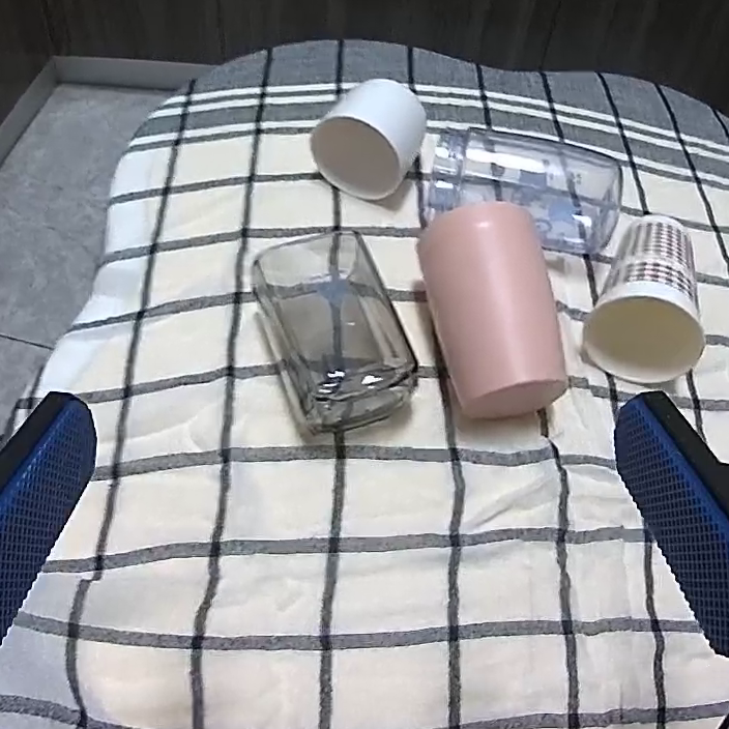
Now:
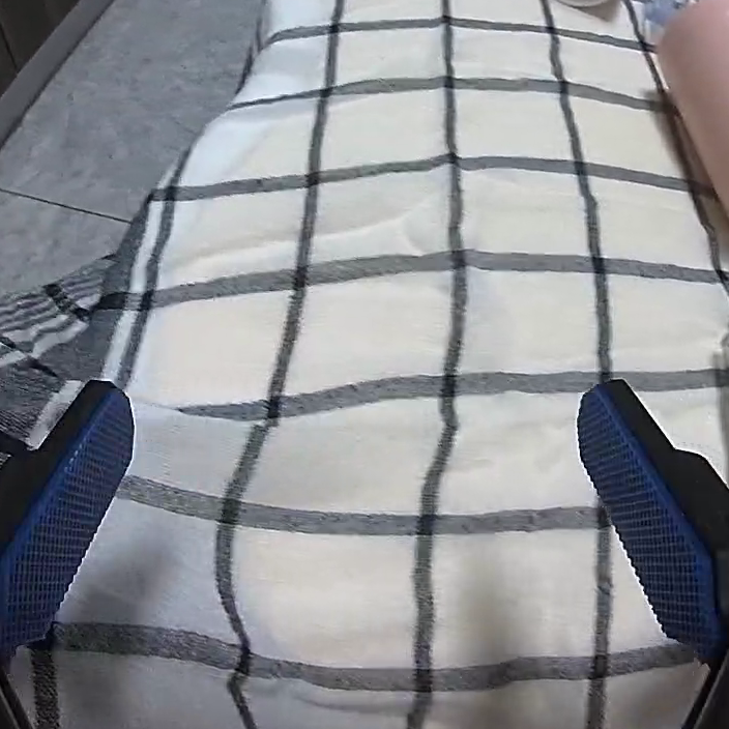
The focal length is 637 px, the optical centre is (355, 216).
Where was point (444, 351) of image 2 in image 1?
[212, 525]
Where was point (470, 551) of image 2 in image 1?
[227, 661]
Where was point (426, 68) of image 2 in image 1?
[221, 285]
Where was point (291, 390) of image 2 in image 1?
[109, 551]
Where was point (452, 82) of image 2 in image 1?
[239, 297]
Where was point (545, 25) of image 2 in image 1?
[332, 225]
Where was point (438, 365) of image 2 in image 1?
[207, 534]
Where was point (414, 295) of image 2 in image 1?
[193, 484]
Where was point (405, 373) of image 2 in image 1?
[184, 540]
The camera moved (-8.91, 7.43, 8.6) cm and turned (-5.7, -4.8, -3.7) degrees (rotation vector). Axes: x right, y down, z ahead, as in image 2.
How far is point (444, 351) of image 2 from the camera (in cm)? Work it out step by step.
In image 1: (212, 525)
Lens distortion: too large to triangulate
Estimated depth ~ 22.7 cm
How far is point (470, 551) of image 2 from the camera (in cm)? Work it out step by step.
In image 1: (227, 661)
Lens distortion: too large to triangulate
Estimated depth ~ 18.3 cm
